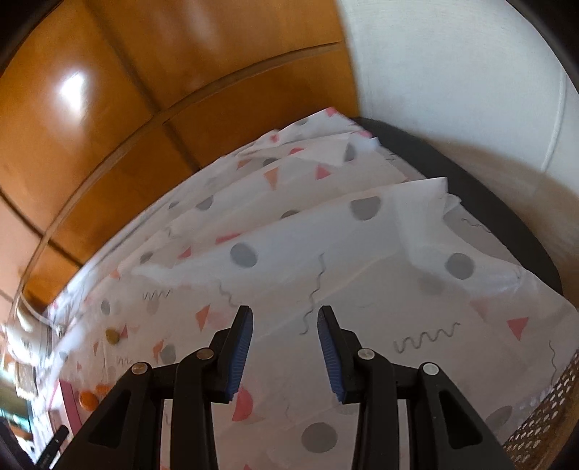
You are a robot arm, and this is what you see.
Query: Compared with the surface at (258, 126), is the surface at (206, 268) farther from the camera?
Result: No.
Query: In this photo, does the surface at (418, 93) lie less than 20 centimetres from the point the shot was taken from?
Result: No.
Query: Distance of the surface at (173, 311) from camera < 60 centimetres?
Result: Yes.
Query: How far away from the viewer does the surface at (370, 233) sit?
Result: Approx. 20.5 centimetres.
